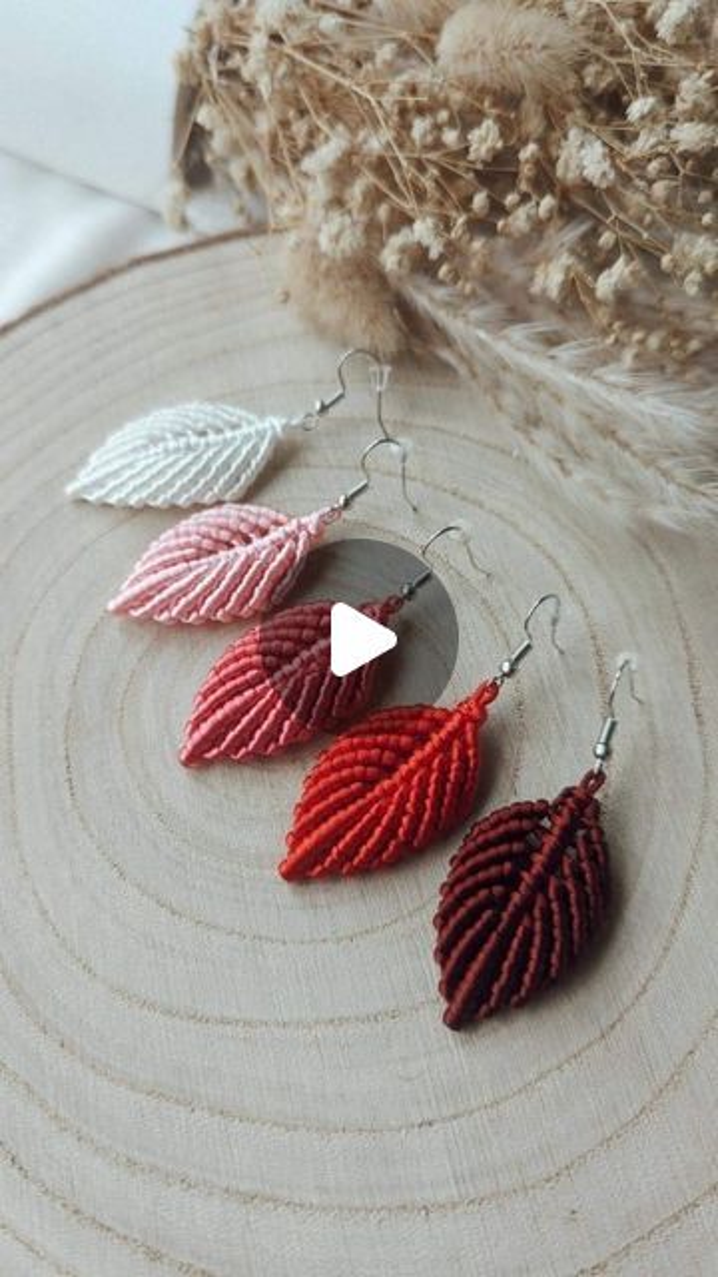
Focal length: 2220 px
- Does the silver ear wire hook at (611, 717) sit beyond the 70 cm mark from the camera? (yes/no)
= No.
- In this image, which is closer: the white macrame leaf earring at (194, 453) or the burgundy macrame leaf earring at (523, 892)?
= burgundy macrame leaf earring
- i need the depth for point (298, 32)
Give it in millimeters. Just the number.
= 353
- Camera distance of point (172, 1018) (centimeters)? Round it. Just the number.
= 31
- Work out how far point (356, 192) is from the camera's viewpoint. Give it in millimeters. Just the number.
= 348
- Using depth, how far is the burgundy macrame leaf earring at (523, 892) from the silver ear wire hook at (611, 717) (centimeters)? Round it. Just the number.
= 3
